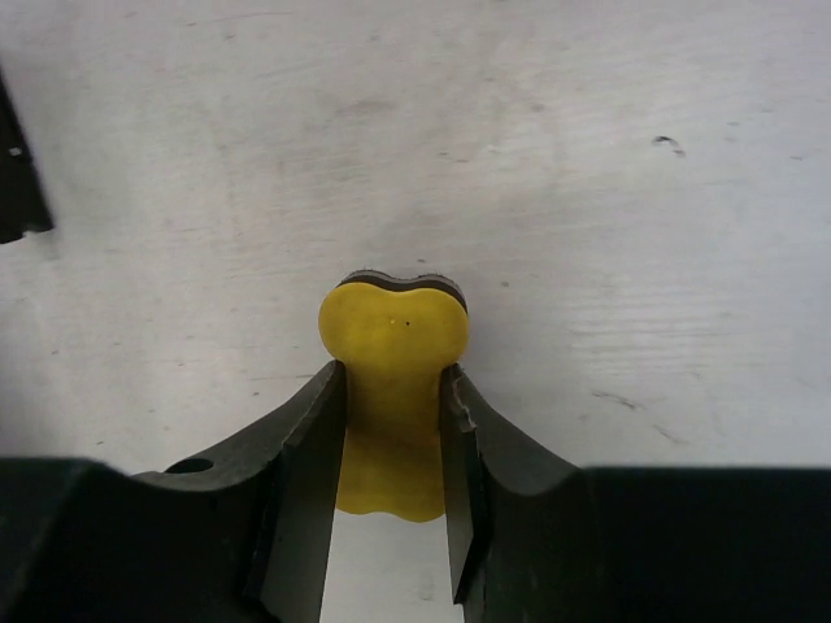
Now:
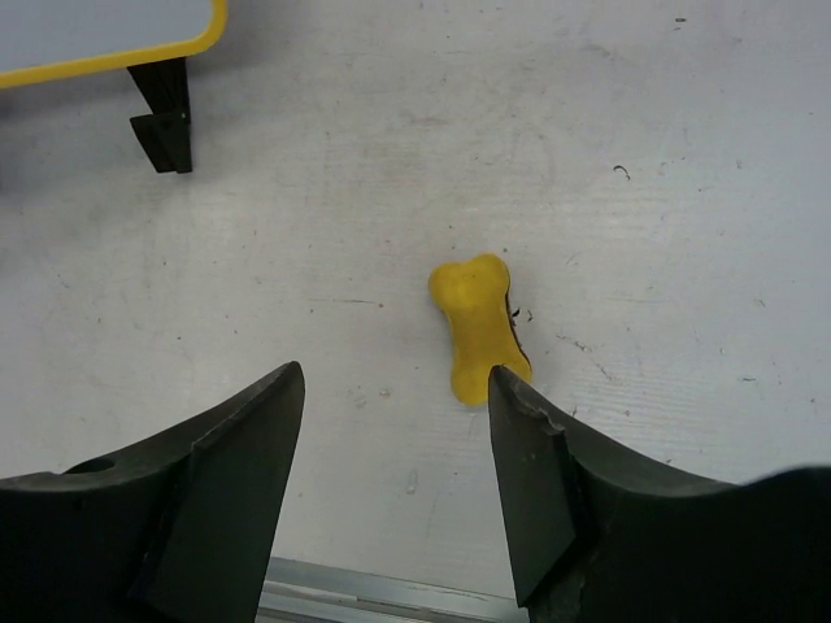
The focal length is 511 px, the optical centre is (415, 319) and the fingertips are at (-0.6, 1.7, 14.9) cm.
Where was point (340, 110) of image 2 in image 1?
[233, 110]
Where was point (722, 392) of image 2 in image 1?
out of view
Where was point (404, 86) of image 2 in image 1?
[317, 57]
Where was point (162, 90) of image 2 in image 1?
out of view
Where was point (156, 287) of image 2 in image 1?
[54, 383]
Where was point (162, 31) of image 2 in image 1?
out of view
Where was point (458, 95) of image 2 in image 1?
[401, 59]
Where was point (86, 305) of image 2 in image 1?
out of view
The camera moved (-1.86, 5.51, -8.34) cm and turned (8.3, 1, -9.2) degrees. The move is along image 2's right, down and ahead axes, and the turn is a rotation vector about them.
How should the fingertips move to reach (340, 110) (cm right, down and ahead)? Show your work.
In image 1: (233, 110)
Lens distortion: small
Corrected for the turn = (233, 110) rotated by (-8.3, -1, 9.2) degrees = (261, 166)
Disparity in x = 261 - 340 = -79 px
Pixels from centre = 261 - 415 = -154 px
Depth = (focal length × move right - pixels from centre × move ahead) / disparity = (511 × (-1.86) - (-154) × (-8.34)) / (-79) = (-950.46 - 1284.36) / (-79) = -2234.82 / (-79) = 28.3 cm
Right of the camera = (x - centre x) × depth / focal length = (340 - 415) × 28.3 / 511 = -4.2 cm
Down from the camera = (y - centre y) × depth / focal length = (110 - 319) × 28.3 / 511 = -11.6 cm
From the fingertips = (right, down, depth) - fingertips = (-4.2, -11.6, 28.3) - (-0.6, 1.7, 14.9) = (-3.6, -13.3, 13.4) cm
Is that point where the fingertips would close? no
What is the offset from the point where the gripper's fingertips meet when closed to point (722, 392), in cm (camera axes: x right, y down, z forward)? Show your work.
In image 1: out of view, so can't triangulate
Depth ≈ 24.7 cm
Right of the camera ≈ 15.0 cm
Down from the camera ≈ 3.6 cm
From the fingertips = (right, down, depth) - fingertips = (15.0, 3.6, 24.7) - (-0.6, 1.7, 14.9) = (15.6, 1.9, 9.8) cm
Is that point where the fingertips would close? no
